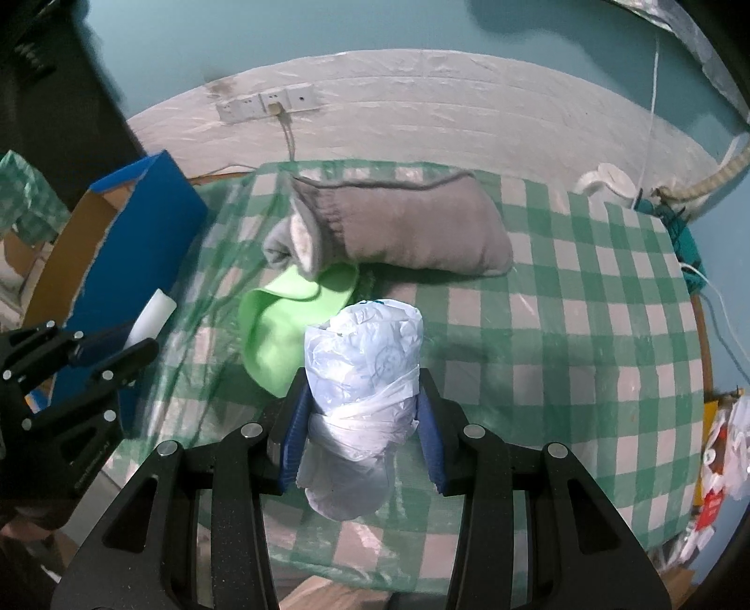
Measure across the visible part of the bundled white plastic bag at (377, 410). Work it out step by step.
Real span: about 3.5 cm
Opposite edges: (317, 407), (415, 412)
Span in pixels = sqrt((415 - 317)^2 + (412 - 407)^2) = 98 px
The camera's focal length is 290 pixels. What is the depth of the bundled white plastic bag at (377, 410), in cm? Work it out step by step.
Depth = focal length * real span / span in pixels = 290 * 3.5 / 98 = 10.4 cm
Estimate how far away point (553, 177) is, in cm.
65.6
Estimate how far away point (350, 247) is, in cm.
19.9
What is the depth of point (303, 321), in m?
0.230
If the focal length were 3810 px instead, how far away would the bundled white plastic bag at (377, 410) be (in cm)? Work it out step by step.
Depth = focal length * real span / span in pixels = 3810 * 3.5 / 98 = 136.1 cm
